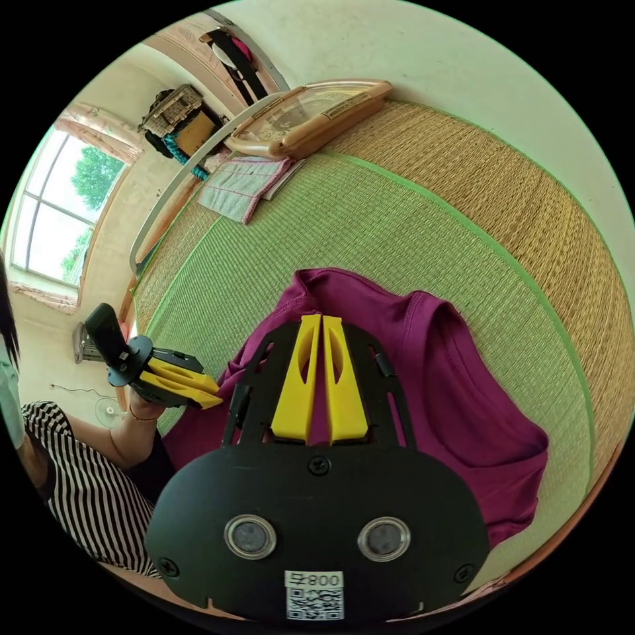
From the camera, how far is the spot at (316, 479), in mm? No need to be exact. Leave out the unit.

41

